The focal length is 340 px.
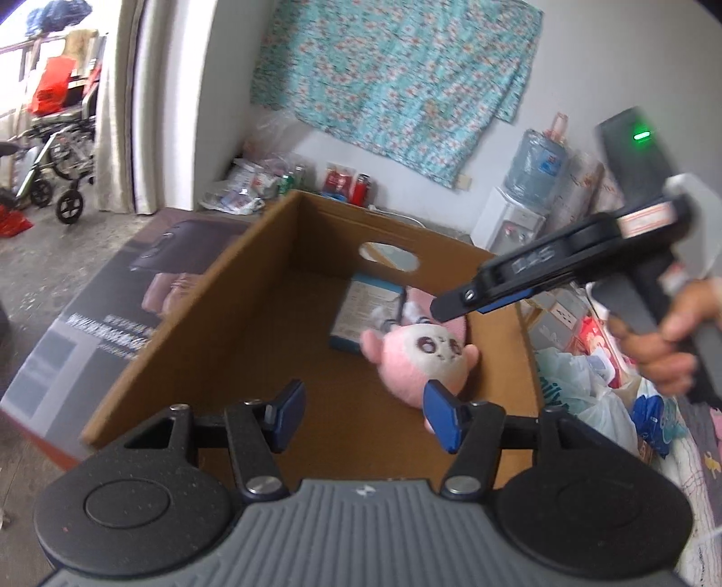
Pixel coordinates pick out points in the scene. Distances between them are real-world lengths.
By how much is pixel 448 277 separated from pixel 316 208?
0.20 metres

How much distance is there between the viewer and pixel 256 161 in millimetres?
1594

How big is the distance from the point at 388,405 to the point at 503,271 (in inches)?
8.50

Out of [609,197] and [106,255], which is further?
[609,197]

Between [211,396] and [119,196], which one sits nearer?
[211,396]

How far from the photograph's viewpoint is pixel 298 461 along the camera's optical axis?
272 mm

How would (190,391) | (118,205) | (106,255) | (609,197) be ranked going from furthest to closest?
(609,197) > (118,205) > (106,255) > (190,391)

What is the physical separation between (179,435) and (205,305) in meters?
0.19

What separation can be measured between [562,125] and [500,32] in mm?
570

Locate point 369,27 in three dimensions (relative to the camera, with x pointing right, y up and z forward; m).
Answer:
(0.018, 1.377, 1.233)

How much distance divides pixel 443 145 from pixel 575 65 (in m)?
0.92

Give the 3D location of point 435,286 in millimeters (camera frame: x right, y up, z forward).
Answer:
(95, 29, 456)

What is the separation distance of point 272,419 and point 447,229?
188.0 centimetres

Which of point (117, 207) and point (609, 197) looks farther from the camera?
point (609, 197)

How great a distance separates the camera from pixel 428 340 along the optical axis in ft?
1.05

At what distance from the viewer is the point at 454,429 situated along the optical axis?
0.10m

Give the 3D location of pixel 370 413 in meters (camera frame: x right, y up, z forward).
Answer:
(0.005, -0.107, 0.328)

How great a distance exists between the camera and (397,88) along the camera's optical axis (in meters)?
1.43

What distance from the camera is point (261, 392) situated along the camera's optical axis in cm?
31.1

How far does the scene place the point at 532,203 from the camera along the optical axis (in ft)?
4.97

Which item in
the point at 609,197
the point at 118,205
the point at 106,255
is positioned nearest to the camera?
the point at 106,255

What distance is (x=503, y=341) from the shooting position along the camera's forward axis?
0.32m

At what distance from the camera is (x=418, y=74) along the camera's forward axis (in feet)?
4.50
